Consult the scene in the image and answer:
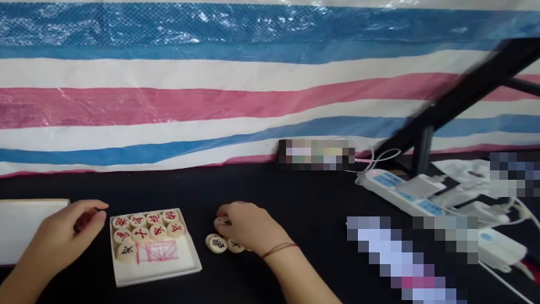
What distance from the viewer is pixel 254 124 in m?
0.463

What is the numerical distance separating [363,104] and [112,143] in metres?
0.496

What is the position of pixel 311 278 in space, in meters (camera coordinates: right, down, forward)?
(0.037, 0.182, 0.339)

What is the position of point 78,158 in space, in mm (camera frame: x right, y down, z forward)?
(-296, 22, 328)

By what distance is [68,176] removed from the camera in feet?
1.479

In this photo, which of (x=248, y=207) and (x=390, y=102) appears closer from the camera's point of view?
(x=248, y=207)

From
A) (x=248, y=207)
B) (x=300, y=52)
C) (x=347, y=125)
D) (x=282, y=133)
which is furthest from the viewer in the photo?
(x=347, y=125)

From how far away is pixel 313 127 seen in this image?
0.620 m

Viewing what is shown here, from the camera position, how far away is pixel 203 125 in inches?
15.63

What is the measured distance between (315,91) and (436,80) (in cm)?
27.1

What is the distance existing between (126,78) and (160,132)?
126 mm

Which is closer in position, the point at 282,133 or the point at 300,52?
the point at 300,52

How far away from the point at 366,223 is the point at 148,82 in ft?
2.201

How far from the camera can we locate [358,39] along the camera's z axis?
350mm

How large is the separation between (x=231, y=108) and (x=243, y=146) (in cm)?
21.1

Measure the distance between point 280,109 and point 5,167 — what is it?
1.661 feet

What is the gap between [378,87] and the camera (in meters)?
0.560

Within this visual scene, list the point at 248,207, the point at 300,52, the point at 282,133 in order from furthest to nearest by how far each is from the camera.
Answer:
the point at 282,133, the point at 248,207, the point at 300,52

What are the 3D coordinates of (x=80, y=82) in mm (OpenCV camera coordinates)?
(-227, -116, 245)

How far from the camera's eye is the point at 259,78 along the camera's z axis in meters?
0.347

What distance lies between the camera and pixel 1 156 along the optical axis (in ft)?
0.881

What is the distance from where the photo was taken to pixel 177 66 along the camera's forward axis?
0.923ft
